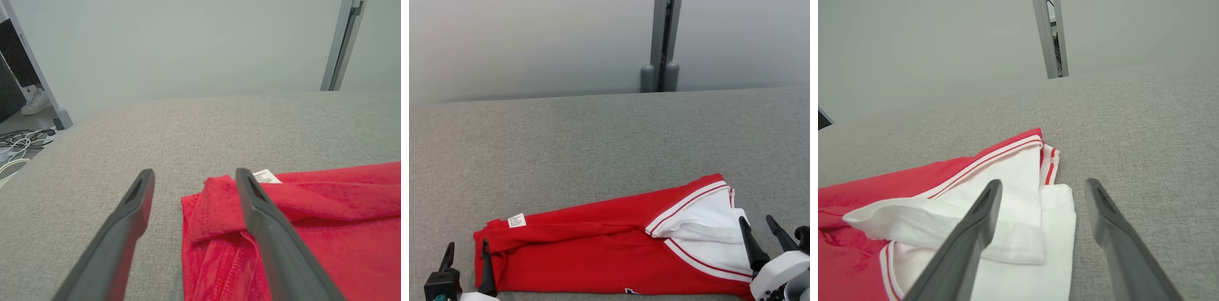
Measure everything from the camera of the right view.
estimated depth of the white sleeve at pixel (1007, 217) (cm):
14.7
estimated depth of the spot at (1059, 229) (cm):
14.1
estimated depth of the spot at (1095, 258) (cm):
12.6
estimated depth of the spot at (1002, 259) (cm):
13.3
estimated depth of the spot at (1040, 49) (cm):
59.2
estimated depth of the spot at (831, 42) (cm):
68.2
